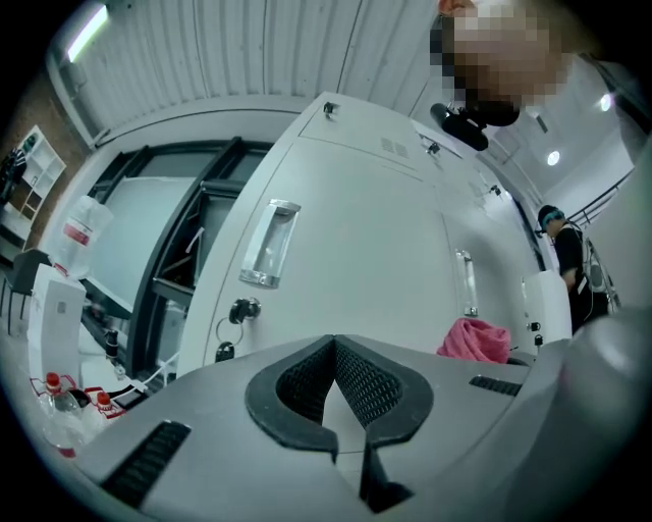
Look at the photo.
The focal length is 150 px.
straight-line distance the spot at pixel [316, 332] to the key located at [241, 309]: 0.070 meters.
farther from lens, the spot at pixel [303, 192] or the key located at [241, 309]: The spot at pixel [303, 192].
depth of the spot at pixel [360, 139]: 0.283 meters.
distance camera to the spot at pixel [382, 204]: 0.215 meters.
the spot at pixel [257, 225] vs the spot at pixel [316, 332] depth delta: 0.028 meters.
